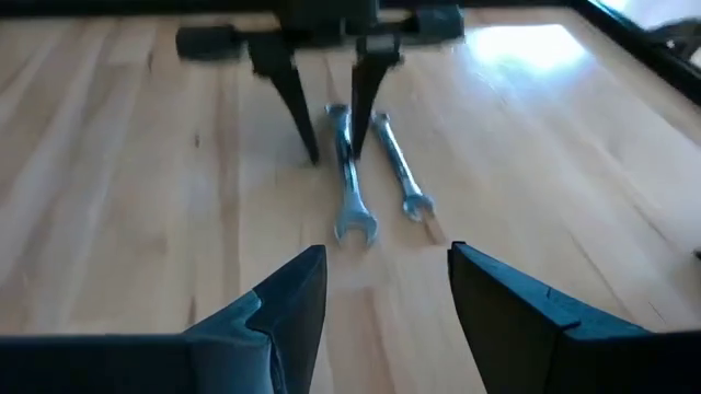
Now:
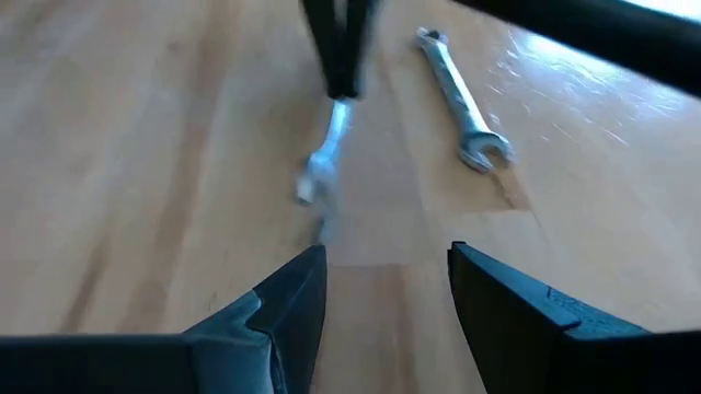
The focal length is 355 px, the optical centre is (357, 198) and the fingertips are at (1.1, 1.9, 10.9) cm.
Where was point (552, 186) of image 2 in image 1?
[460, 227]
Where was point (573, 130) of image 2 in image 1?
[474, 186]
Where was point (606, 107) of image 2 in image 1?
[497, 167]
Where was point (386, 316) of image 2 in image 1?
[365, 329]
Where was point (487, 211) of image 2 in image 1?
[421, 247]
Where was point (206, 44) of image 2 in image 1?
[219, 133]
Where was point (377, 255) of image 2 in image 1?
[357, 282]
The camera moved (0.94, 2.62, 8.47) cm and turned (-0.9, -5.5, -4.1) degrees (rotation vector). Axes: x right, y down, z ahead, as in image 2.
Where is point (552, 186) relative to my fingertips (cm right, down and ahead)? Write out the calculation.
Match in image 1: (460, 227)
Lens distortion: small
Corrected for the turn = (460, 227) rotated by (0.9, 5.5, 4.1) degrees = (496, 231)
Shift in x = 496 - 552 = -56 px
Pixels from centre = 496 - 357 = 139 px
Depth = (focal length * move right - pixels from centre * move ahead) / shift = (355 * 0.94 - 139 * 8.47) / (-56) = (333.7 - 1177.33) / (-56) = -843.63 / (-56) = 15.1 cm
Right of the camera = (x - centre x) * depth / focal length = (552 - 357) * 15.1 / 355 = 8.3 cm
Down from the camera = (y - centre y) * depth / focal length = (186 - 198) * 15.1 / 355 = -0.5 cm
From the fingertips = (right, down, depth) - fingertips = (8.3, -0.5, 15.1) - (1.1, 1.9, 10.9) = (7.2, -2.4, 4.2) cm
If I closed now, would that point be between the fingertips? no
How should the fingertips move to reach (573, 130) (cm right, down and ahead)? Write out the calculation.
Match in image 1: (474, 186)
Lens distortion: small
Corrected for the turn = (474, 186) rotated by (0.9, 5.5, 4.1) degrees = (514, 190)
Shift in y = 190 - 130 = 60 px
Pixels from centre = 190 - 198 = -8 px
Depth = (focal length * move down - pixels from centre * move ahead) / shift = (355 * 2.62 - (-8) * 8.47) / 60 = (930.1 - (-67.76)) / 60 = 997.86 / 60 = 16.6 cm
Right of the camera = (x - centre x) * depth / focal length = (573 - 357) * 16.6 / 355 = 10.1 cm
Down from the camera = (y - centre y) * depth / focal length = (130 - 198) * 16.6 / 355 = -3.2 cm
From the fingertips = (right, down, depth) - fingertips = (10.1, -3.2, 16.6) - (1.1, 1.9, 10.9) = (9.0, -5.1, 5.7) cm
If I closed now, would that point be between the fingertips? no
